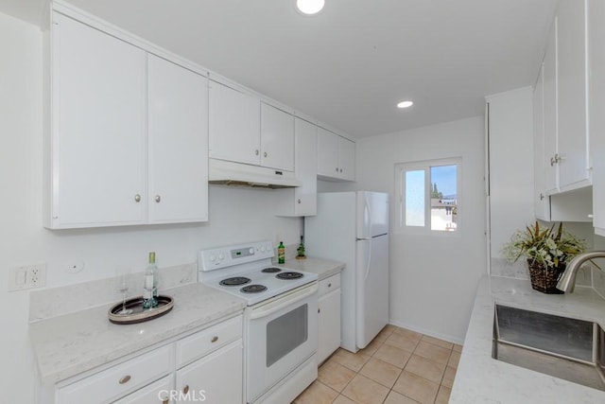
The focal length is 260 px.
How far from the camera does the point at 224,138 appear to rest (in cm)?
184

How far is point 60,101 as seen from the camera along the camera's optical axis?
119 cm

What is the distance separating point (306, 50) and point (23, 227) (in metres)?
1.77

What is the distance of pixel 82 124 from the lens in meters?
1.25

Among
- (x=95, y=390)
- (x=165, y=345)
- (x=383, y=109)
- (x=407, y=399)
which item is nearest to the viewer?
(x=95, y=390)

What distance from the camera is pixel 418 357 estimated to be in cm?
250

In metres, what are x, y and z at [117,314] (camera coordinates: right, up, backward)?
(-0.93, -0.57, -1.31)

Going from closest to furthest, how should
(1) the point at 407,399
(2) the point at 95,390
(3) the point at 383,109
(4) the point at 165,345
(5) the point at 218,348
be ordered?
1. (2) the point at 95,390
2. (4) the point at 165,345
3. (5) the point at 218,348
4. (1) the point at 407,399
5. (3) the point at 383,109

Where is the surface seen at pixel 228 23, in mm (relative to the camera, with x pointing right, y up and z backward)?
(-377, 909, -1319)

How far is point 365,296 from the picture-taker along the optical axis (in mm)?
2551

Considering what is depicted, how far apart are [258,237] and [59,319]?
57.2 inches

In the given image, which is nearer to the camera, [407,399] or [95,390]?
[95,390]

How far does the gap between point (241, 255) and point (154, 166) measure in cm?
103

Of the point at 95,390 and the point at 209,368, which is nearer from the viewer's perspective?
the point at 95,390

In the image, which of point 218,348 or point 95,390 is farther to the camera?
point 218,348

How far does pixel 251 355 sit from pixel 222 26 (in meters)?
1.89

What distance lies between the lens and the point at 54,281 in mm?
1373

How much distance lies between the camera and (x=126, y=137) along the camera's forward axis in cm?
139

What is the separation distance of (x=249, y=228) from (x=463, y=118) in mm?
2450

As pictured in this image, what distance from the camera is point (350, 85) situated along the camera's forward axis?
197 centimetres

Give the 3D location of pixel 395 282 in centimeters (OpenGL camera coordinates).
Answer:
(112, -96, -311)

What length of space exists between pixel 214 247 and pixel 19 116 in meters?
1.32

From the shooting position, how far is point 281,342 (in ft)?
6.05
